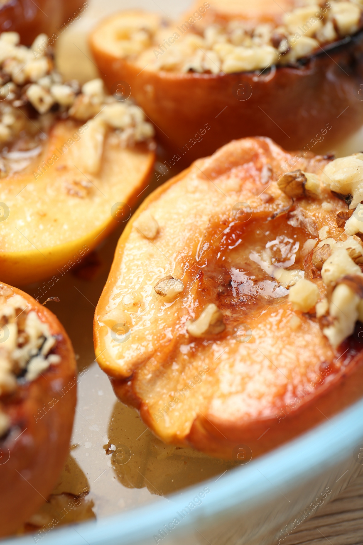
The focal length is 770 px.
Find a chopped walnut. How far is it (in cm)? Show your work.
Location: (299, 184)
Edges: (277, 182), (319, 186)
Size in pixels = sqrt((319 - 277)^2 + (186 - 182)^2) = 42 px
True size: about 1.1 cm
Distance = focal length * true size / size in pixels = 770 * 1.1 / 42 = 20.2 cm
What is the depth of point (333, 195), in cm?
20.2
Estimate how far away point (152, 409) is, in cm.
18.6
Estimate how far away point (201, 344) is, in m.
0.186
